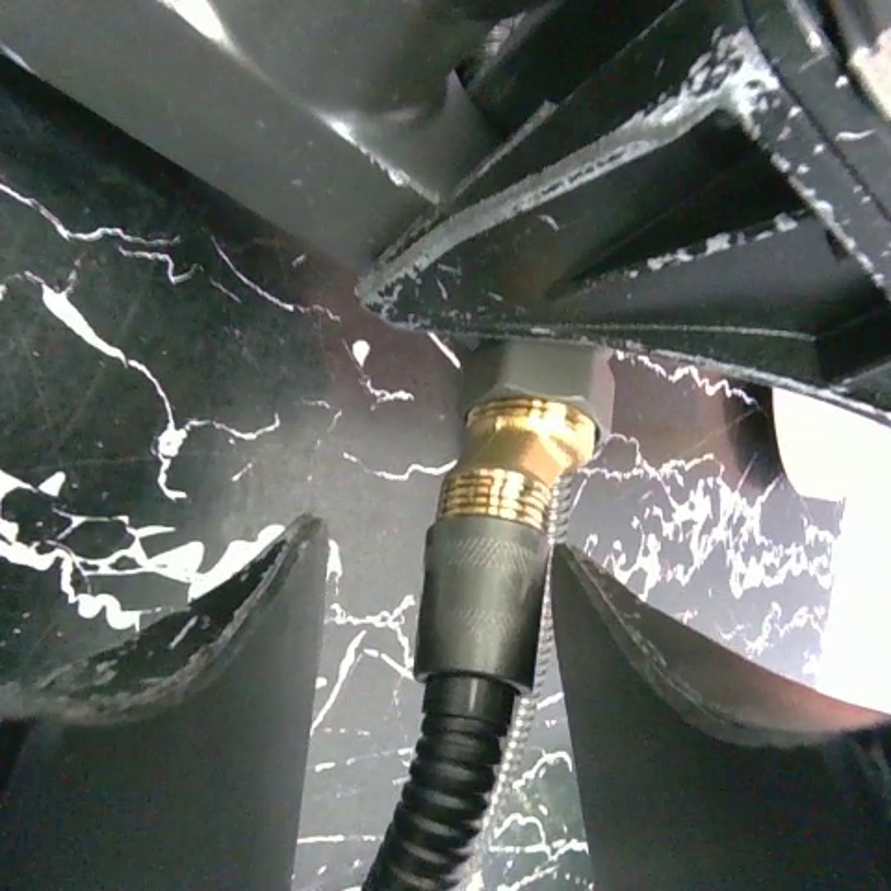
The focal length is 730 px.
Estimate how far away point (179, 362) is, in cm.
15.8
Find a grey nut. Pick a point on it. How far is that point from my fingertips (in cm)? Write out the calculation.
Where the fingertips would meet: pixel (436, 548), depth ≈ 14.9 cm
Grey nut: pixel (539, 370), depth ≈ 13.8 cm
Ahead = object depth - fingertip depth = 13.8 - 14.9 = -1.1 cm
Right of the fingertips ≈ 2.0 cm
Down from the fingertips ≈ -3.5 cm
Straight-line distance = √(ahead² + right² + down²) = √((-1.1)² + 2.0² + (-3.5)²) = 4.2 cm
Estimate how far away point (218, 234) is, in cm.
16.2
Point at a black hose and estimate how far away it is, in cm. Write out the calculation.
Pixel: (435, 825)
Edge pixels: (408, 778), (486, 803)
Apparent size = √((486 - 408)² + (803 - 778)²) = 82 px
Physical size ≈ 1.2 cm
Distance from the camera = focal length · physical size / apparent size = 730 · 1.2 / 82 = 10.7 cm
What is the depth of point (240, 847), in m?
0.09
